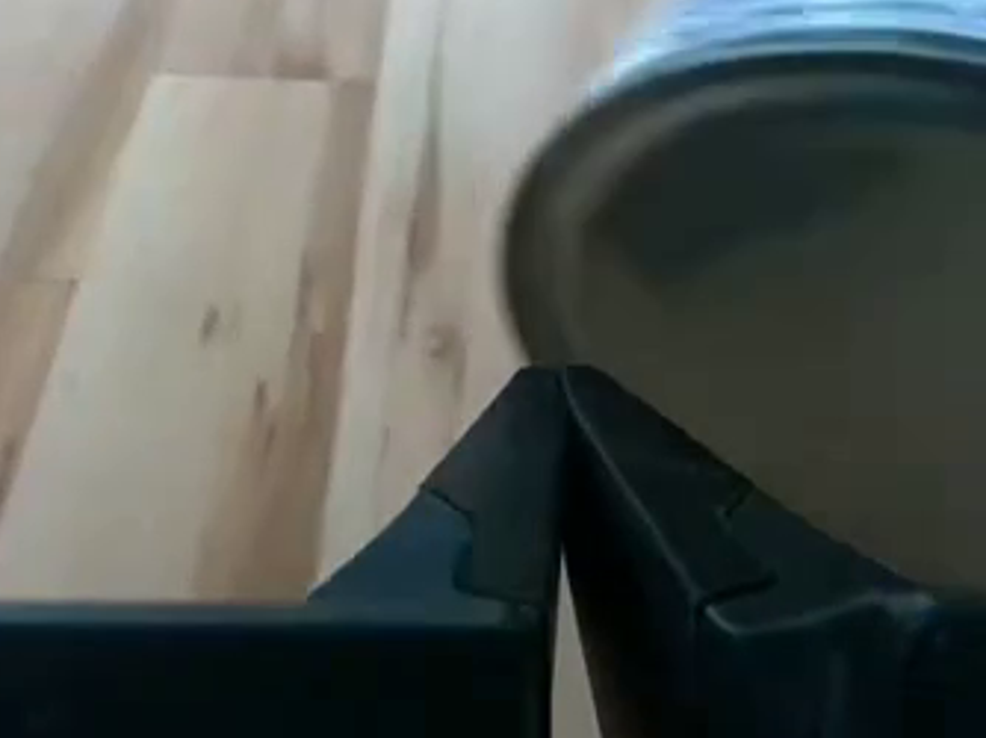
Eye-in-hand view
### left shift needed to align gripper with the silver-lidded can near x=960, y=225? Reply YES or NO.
NO

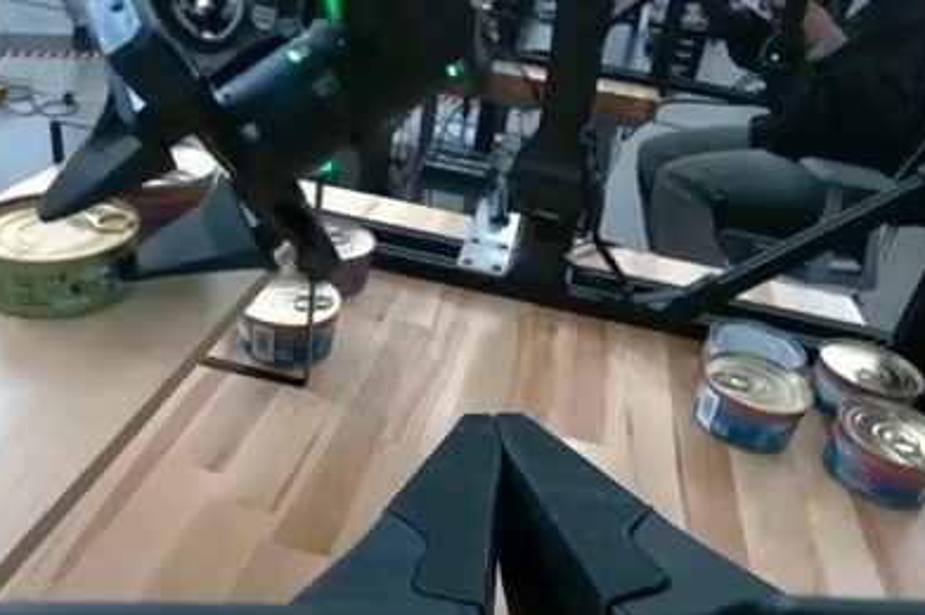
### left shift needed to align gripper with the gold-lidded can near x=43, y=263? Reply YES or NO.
YES

